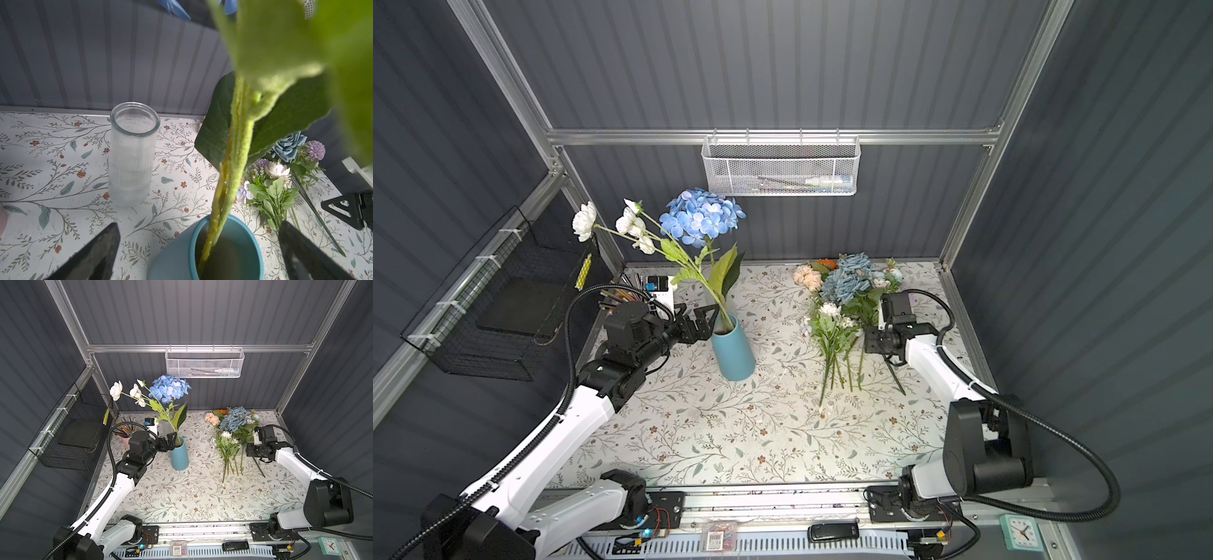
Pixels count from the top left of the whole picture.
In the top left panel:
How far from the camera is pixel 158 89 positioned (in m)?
0.527

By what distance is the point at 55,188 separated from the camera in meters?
0.337

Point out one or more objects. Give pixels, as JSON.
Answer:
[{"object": "blue vase", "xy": [179, 256]}, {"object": "ribbed glass jar", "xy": [133, 154]}]

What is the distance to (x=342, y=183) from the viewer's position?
60.1cm

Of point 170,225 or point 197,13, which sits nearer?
point 170,225

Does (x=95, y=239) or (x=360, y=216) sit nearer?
(x=95, y=239)

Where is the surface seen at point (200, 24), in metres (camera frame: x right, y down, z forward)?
(0.038, -0.282, 0.418)

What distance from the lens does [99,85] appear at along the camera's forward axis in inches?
18.56

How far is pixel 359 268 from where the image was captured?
1.277ft

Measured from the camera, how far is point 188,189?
0.411 meters

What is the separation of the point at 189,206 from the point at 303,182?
42.8cm

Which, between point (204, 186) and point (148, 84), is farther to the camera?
point (148, 84)

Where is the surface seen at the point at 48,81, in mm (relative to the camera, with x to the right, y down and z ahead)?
(-346, -138, 431)

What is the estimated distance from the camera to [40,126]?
1.356 ft

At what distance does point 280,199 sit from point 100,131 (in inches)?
19.61

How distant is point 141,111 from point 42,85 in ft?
1.169

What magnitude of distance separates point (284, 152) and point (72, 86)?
22.86 inches

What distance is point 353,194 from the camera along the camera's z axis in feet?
0.995
